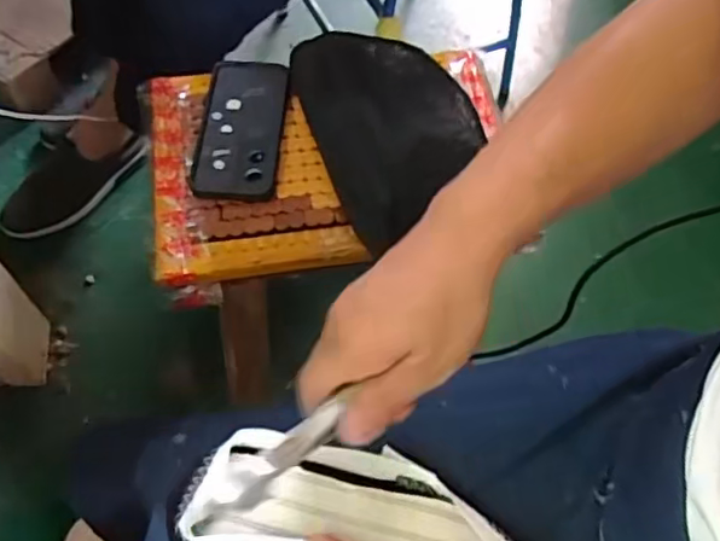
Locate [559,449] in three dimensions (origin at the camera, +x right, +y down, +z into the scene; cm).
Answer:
(12.6, 11.3, 43.7)

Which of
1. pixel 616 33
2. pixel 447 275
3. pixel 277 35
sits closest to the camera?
pixel 447 275

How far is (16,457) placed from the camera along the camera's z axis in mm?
973

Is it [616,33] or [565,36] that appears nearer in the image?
[616,33]

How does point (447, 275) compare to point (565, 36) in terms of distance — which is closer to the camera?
point (447, 275)

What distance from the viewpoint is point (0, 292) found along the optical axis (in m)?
0.878

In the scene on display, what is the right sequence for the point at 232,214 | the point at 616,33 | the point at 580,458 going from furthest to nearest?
the point at 232,214
the point at 580,458
the point at 616,33

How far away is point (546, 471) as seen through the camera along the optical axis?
0.435 metres

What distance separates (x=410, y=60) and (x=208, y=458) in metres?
0.454

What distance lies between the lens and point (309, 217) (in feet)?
2.098

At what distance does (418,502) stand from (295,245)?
0.934 feet

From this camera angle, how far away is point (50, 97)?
134.1 cm

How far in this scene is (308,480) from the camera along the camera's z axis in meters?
0.418

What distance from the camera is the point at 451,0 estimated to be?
1476 millimetres

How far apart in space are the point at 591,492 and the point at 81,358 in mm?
858

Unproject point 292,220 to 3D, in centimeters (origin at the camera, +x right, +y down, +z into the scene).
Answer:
(-6.1, -4.6, 63.8)

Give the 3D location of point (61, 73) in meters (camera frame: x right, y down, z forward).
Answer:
(-0.567, -0.374, 1.320)

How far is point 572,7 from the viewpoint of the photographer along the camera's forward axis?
1578mm

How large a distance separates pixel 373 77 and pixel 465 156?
134 millimetres

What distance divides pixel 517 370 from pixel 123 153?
3.006 feet

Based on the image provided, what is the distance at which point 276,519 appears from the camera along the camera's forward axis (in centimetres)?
40.4

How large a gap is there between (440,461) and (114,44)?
0.779 m
